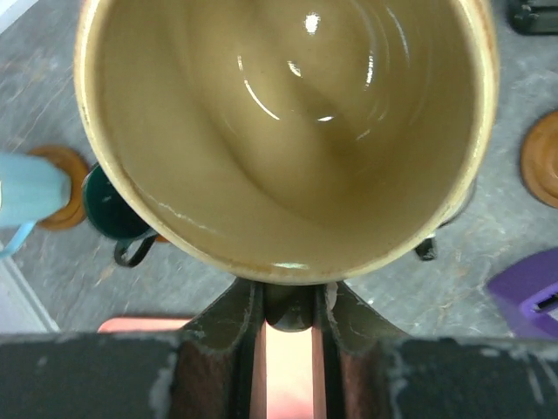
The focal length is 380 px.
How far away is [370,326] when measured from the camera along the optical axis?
3.04 inches

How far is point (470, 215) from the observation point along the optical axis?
0.41 metres

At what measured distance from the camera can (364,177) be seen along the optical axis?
0.12 m

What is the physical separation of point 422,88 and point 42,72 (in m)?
0.53

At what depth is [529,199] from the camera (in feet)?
1.30

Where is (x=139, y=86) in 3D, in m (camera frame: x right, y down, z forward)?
(-0.038, -0.033, 0.103)

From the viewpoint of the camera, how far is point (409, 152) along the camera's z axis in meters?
0.11

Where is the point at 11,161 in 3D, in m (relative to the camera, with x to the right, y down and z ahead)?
(-0.279, -0.050, 0.405)

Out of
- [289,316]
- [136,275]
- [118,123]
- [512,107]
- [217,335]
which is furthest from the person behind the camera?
[136,275]

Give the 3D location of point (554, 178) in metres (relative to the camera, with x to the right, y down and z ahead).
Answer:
(0.292, -0.033, 0.384)

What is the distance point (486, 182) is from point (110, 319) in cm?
48.7

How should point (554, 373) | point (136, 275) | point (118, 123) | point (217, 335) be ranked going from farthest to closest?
point (136, 275) → point (118, 123) → point (217, 335) → point (554, 373)

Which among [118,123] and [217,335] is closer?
[217,335]

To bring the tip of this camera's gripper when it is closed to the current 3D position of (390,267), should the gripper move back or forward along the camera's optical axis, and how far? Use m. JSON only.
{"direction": "forward", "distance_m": 0.281}

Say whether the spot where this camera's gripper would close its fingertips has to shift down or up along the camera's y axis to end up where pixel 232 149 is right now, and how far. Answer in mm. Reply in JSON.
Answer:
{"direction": "up", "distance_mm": 40}

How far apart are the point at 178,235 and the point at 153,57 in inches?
1.98

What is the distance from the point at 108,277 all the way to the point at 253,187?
0.43 meters

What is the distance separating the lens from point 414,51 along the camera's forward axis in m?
0.10

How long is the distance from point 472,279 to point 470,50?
39.9 cm

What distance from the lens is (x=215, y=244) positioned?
0.10 m

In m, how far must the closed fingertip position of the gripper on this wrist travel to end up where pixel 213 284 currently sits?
0.34

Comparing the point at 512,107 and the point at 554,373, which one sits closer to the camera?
the point at 554,373

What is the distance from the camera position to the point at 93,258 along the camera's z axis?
497mm

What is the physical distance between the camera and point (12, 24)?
0.49 metres

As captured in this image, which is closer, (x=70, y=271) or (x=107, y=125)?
(x=107, y=125)

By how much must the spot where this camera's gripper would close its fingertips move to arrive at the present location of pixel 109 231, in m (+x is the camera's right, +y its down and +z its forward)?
(-0.178, 0.004, 0.242)

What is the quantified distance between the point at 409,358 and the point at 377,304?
42.8 cm
